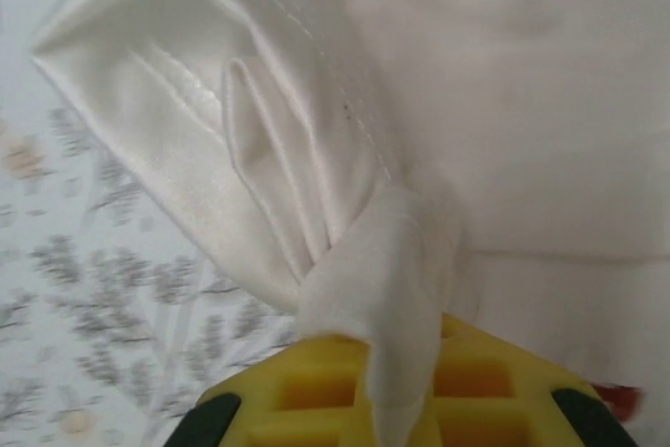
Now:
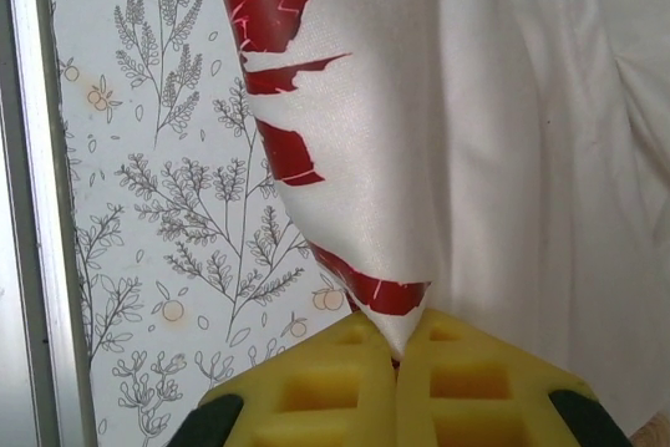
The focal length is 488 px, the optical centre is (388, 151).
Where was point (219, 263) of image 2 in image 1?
[144, 372]
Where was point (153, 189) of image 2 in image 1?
[74, 280]
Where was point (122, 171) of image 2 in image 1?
[38, 253]
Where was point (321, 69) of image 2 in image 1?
moved
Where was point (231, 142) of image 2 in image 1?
[179, 238]
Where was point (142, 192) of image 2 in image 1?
[59, 281]
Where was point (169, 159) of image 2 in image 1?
[100, 248]
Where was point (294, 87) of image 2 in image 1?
moved
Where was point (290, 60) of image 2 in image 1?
moved
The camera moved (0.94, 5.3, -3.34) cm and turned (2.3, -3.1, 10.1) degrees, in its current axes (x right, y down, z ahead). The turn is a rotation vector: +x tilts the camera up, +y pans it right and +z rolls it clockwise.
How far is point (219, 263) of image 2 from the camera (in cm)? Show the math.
In image 1: (144, 372)
Lens distortion: small
Corrected for the turn = (144, 372) rotated by (-2.3, 3.1, -10.1) degrees = (215, 428)
Parallax in y = 428 - 263 = 165 px
Pixels from centre = 428 - 151 = 277 px
Depth = (focal length × move down - pixels from centre × move ahead) / parallax = (488 × 5.3 - 277 × (-3.34)) / 165 = (2586.4 - (-925.18)) / 165 = 3511.58 / 165 = 21.3 cm
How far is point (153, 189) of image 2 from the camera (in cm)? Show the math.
In image 1: (74, 280)
Lens distortion: small
Corrected for the turn = (74, 280) rotated by (-2.3, 3.1, -10.1) degrees = (134, 347)
Parallax in y = 347 - 189 = 158 px
Pixels from centre = 347 - 151 = 196 px
Depth = (focal length × move down - pixels from centre × move ahead) / parallax = (488 × 5.3 - 196 × (-3.34)) / 158 = (2586.4 - (-654.64)) / 158 = 3241.04 / 158 = 20.5 cm
